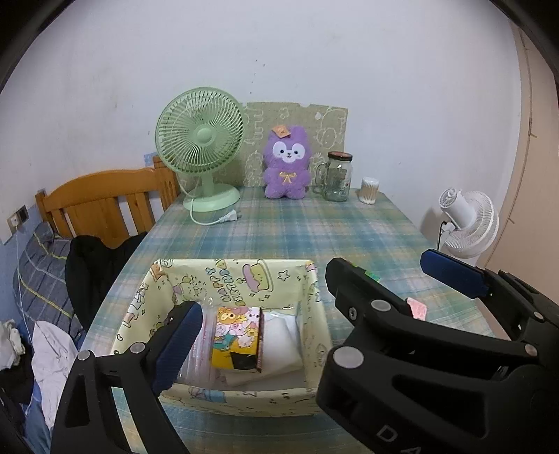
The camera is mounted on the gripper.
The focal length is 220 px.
Report the depth value at the purple plush. (Unit: metres) Format: JSON
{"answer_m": 0.561}

Determine the physical width of the purple plush. (Unit: metres) Format: JSON
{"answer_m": 0.128}

Let me know the depth of the green fan. (Unit: metres) Format: JSON
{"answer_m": 0.389}

